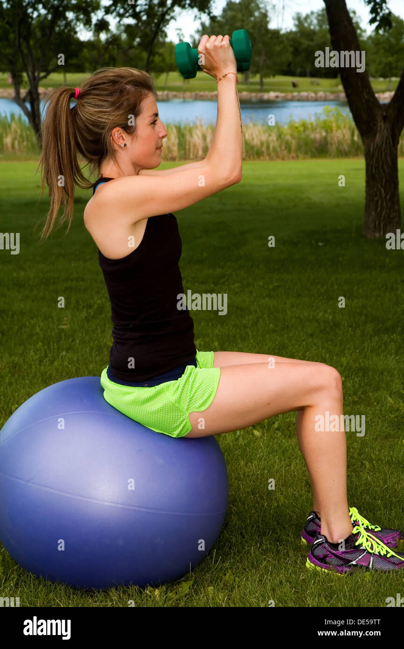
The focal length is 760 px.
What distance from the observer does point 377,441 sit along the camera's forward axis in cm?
498

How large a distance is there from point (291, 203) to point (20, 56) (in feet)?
22.2

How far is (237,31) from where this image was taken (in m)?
3.12

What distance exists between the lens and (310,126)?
23.2 meters

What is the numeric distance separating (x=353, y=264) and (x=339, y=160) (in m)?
13.7

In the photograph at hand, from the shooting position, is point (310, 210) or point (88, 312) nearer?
point (88, 312)

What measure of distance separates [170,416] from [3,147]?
19.6 meters

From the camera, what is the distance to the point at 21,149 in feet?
71.1

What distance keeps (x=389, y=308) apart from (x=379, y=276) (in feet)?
4.35

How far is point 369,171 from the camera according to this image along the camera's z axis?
10711mm

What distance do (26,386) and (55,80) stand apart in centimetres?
3613

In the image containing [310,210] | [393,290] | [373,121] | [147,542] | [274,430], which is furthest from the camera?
[310,210]

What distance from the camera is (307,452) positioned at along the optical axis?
3283 mm

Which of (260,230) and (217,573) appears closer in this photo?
(217,573)

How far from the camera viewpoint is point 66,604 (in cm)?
322

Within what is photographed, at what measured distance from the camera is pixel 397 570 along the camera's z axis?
11.1 feet

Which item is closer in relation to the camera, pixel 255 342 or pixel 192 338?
pixel 192 338

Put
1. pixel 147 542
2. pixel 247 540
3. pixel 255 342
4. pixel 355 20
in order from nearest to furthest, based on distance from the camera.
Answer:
pixel 147 542, pixel 247 540, pixel 255 342, pixel 355 20

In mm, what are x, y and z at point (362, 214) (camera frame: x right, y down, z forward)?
(2867, -1971, 13586)

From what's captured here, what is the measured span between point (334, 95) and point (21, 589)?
4674 centimetres

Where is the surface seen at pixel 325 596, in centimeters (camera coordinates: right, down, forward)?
(53, 116, 324)

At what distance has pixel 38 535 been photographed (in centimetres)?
316

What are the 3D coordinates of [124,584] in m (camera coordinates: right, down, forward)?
(-0.33, 1.12, 3.27)
